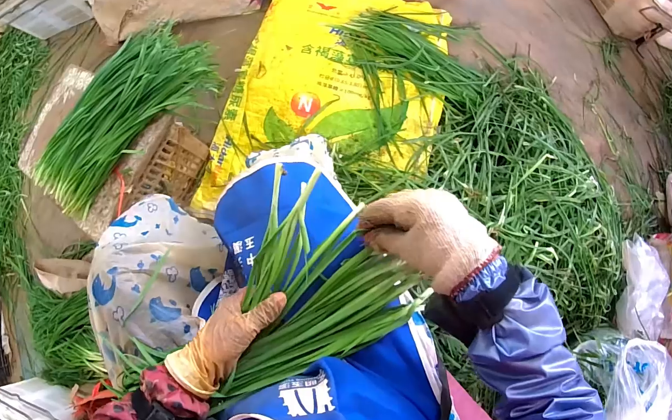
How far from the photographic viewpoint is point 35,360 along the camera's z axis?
29.03 inches

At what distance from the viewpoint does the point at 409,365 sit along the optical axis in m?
0.35

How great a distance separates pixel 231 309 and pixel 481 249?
25.8cm

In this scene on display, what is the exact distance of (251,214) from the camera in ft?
1.32

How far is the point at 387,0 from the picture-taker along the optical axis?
88.4 cm

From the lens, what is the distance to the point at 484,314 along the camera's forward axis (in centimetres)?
27.5

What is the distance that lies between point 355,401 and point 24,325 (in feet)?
4.12

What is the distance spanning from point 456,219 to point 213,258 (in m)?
0.37

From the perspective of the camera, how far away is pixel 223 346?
288 millimetres

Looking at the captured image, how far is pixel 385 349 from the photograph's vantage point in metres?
0.36

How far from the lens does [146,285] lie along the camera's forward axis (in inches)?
14.53

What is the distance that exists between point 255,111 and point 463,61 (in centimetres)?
63.1

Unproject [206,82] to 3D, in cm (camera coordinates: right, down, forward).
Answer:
(-26.7, -28.8, 64.5)

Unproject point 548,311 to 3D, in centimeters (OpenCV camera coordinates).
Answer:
(21.0, 8.6, 26.2)

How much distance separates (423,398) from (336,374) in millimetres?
115

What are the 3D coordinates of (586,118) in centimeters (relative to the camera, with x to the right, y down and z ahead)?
(90.9, -36.5, 90.8)

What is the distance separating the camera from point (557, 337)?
24.5cm
